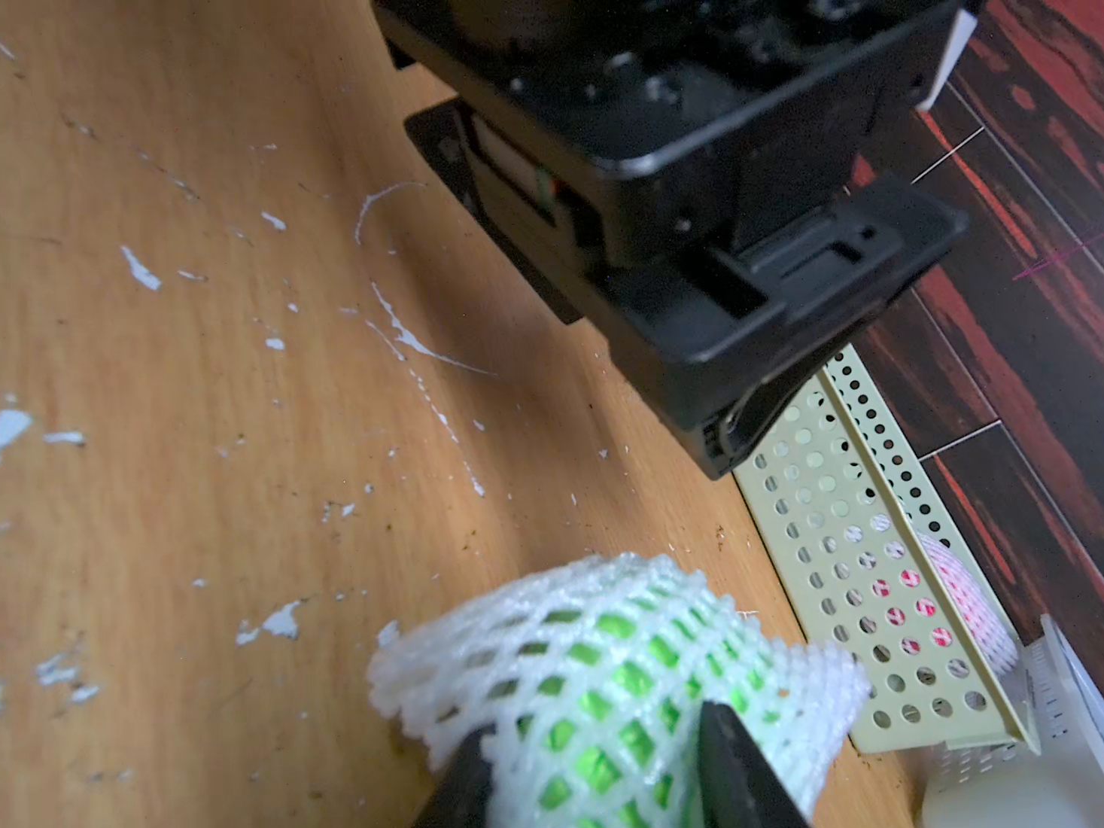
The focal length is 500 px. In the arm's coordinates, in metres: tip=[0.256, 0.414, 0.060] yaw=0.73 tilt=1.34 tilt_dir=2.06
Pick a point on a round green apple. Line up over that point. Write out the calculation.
Round green apple: pixel (616, 625)
Where the gripper would land: (596, 735)
Error right in the picture: about -0.004 m
Error up in the picture: about 0.016 m
Picture right, in the arm's axes = (cos(yaw), sin(yaw)) = (cos(0.73), sin(0.73)) = (0.745, 0.667)
Picture up, in the arm's axes = (-sin(yaw), cos(yaw)) = (-0.667, 0.745)
Move = error right * picture right + error up * picture up = -0.004 * (0.745, 0.667) + 0.016 * (-0.667, 0.745) = (-0.014, 0.009) m
Goal = tip + move = (0.256, 0.414) + (-0.014, 0.009) = (0.242, 0.423) m
Distance to move = sqrt((-0.014)^2 + 0.009^2) = 0.017 m
Already lined up (within 0.02 m)? 0.017 < 0.02, so yes
